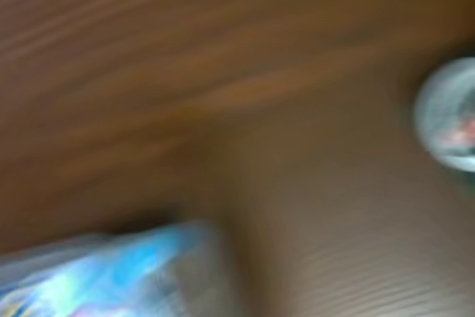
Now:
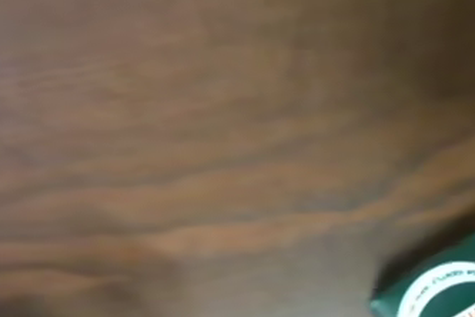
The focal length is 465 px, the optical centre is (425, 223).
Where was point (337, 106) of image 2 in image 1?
out of view
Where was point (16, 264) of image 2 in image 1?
[97, 142]
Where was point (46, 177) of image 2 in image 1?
[99, 59]
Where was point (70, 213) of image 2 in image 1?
[128, 87]
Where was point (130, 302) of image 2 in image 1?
[197, 156]
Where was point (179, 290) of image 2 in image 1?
[235, 138]
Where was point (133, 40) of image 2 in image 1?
out of view
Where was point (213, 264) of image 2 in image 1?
[259, 110]
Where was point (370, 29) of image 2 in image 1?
out of view
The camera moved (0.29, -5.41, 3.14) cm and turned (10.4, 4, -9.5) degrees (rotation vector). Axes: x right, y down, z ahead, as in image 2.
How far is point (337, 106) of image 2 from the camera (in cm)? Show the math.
Match in image 1: out of view, so can't triangulate
Estimated depth ≈ 23.1 cm
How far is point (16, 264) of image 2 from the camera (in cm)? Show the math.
Match in image 1: (97, 142)
Lens distortion: too large to triangulate
Estimated depth ≈ 23.6 cm
